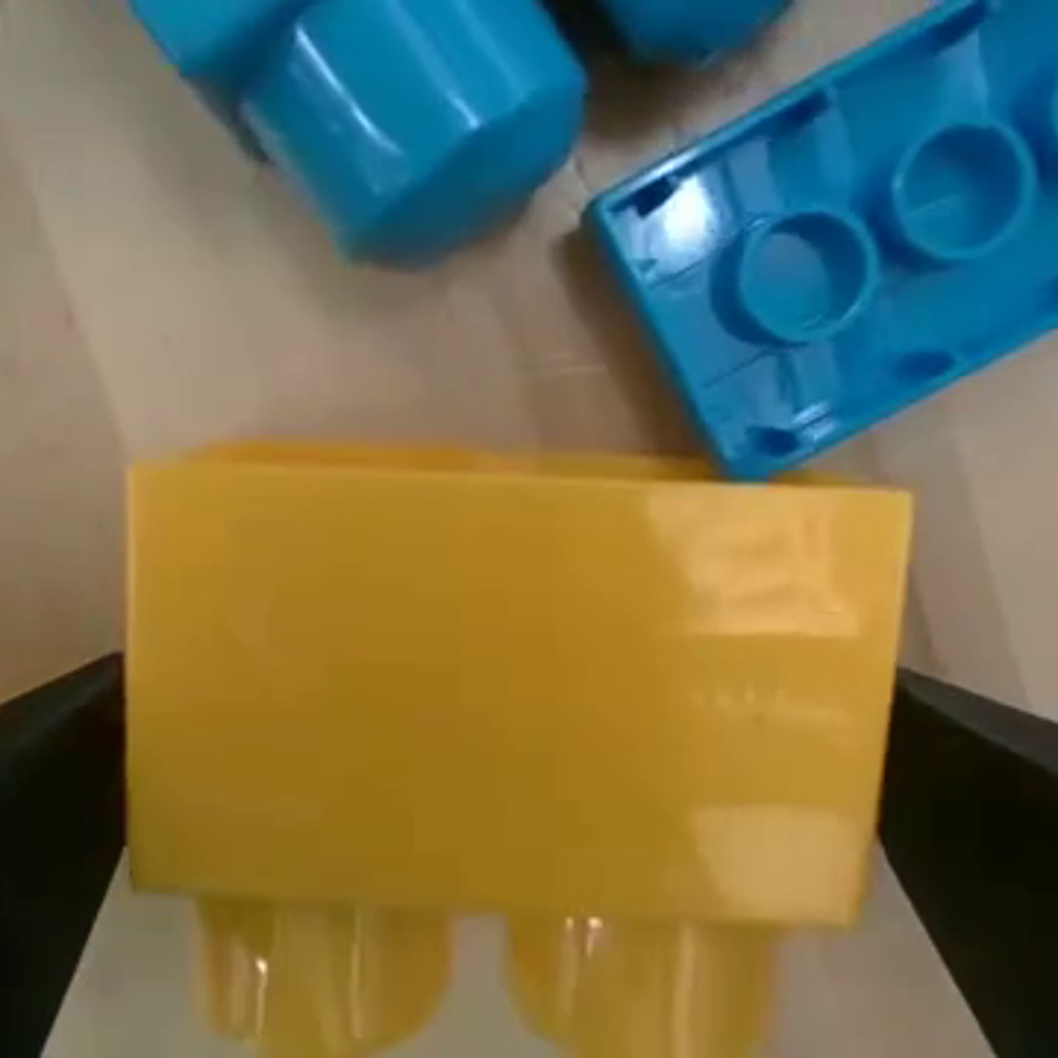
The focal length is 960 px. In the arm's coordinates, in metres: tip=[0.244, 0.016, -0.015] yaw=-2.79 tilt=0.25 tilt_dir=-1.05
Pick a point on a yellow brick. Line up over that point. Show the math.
Yellow brick: pixel (518, 706)
Going straight down, the gripper lands at: (505, 697)
Error right in the image ≈ 0.000 m
Error up in the image ≈ 0.009 m
Image right, in the arm's axes = (cos(yaw), sin(yaw)) = (cos(-2.79), sin(-2.79)) = (-0.939, -0.344)
Image up, in the arm's axes = (-sin(yaw), cos(yaw)) = (0.344, -0.939)
Move = error right · image right + error up · image up = 0.000 · (-0.939, -0.344) + 0.009 · (0.344, -0.939) = (0.003, -0.008) m
Goal = tip + move = (0.244, 0.016) + (0.003, -0.008) = (0.247, 0.008) m
Distance to move = √(0.003² + (-0.008)²) = 0.009 m
Lined up before moving (within 0.02 m)? 0.009 < 0.02, so yes
